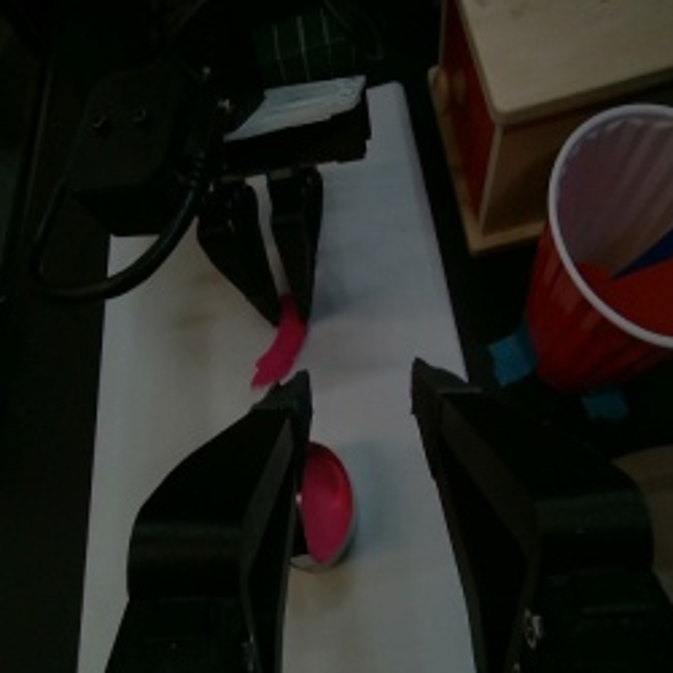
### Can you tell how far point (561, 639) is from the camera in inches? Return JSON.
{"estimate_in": 2.6}

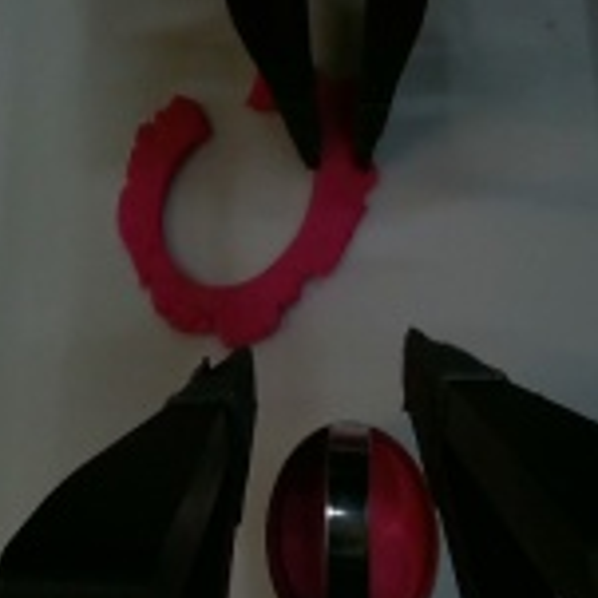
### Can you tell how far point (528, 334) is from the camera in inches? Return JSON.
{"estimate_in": 9.0}

